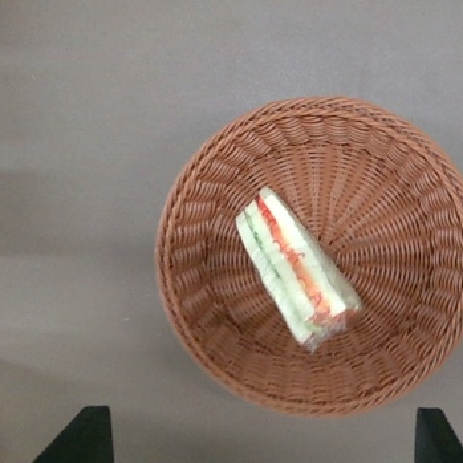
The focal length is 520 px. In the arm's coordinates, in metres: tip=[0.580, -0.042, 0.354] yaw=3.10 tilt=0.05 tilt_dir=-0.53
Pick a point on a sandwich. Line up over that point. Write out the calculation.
Sandwich: at (296, 269)
Where the gripper would land: (301, 269)
Error right in the image ≈ -0.004 m
Error up in the image ≈ -0.001 m
Image right, in the arm's axes = (cos(yaw), sin(yaw)) = (cos(3.10), sin(3.10)) = (-0.999, 0.042)
Image up, in the arm's axes = (-sin(yaw), cos(yaw)) = (-0.042, -0.999)
Move = error right × image right + error up × image up = -0.004 × (-0.999, 0.042) + (-0.001) × (-0.042, -0.999) = (0.004, 0.001) m
Goal = tip + move = (0.580, -0.042) + (0.004, 0.001) = (0.584, -0.041) m
Distance to move = √(0.004² + 0.001²) = 0.004 m
Already lined up (within 0.02 m)? 0.004 < 0.02, so yes
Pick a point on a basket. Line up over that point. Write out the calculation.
Basket: at (409, 178)
Where the gripper would land: (301, 269)
Error right in the image ≈ 0.098 m
Error up in the image ≈ 0.070 m
Image right, in the arm's axes = (cos(yaw), sin(yaw)) = (cos(3.10), sin(3.10)) = (-0.999, 0.042)
Image up, in the arm's axes = (-sin(yaw), cos(yaw)) = (-0.042, -0.999)
Move = error right × image right + error up × image up = 0.098 × (-0.999, 0.042) + 0.070 × (-0.042, -0.999) = (-0.101, -0.066) m
Goal = tip + move = (0.580, -0.042) + (-0.101, -0.066) = (0.479, -0.108) m
Distance to move = √((-0.101)² + (-0.066)²) = 0.121 m
Already lined up (within 0.02 m)? 0.121 ≥ 0.02, so no
